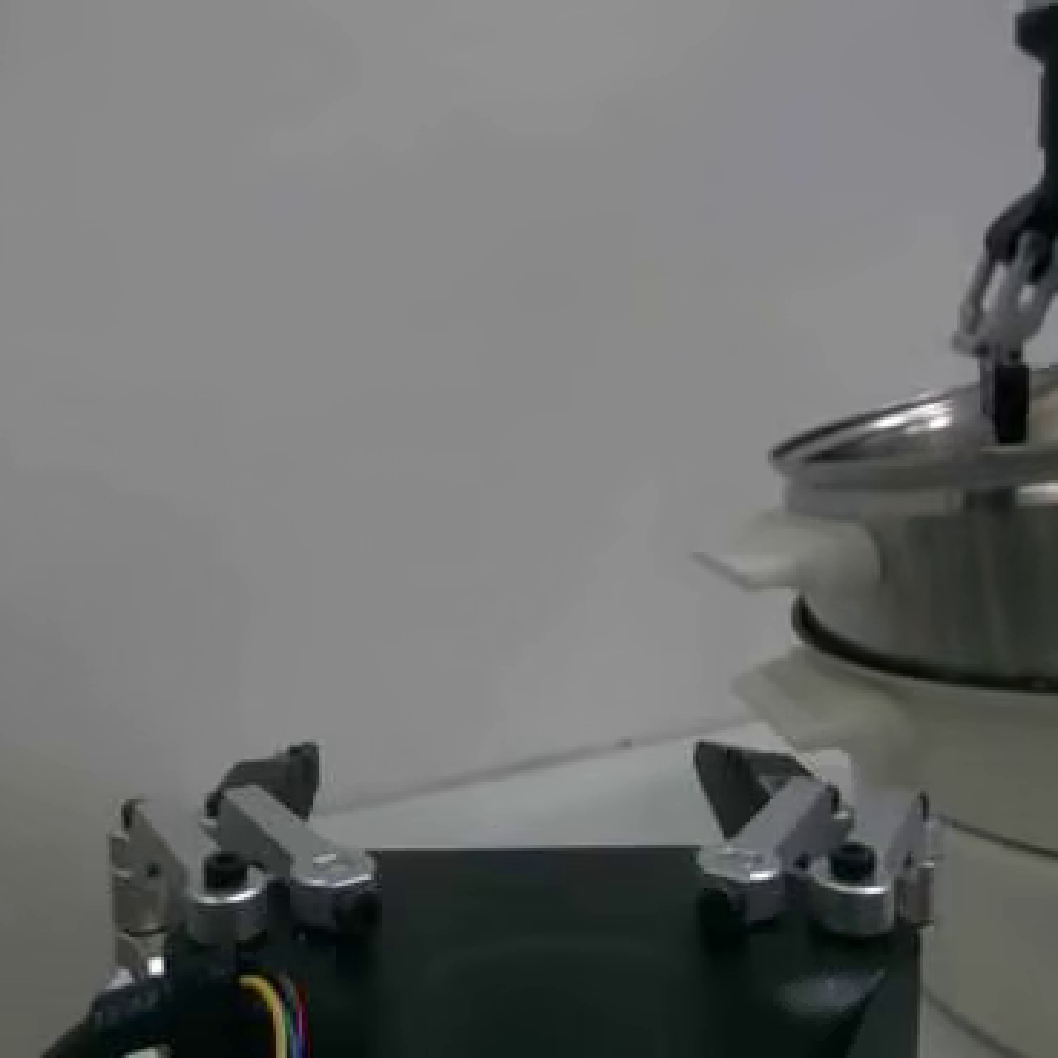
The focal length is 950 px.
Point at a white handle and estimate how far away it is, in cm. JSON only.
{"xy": [792, 553], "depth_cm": 32.2}
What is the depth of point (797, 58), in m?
0.629
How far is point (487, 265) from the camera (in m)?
0.653
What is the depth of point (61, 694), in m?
0.706
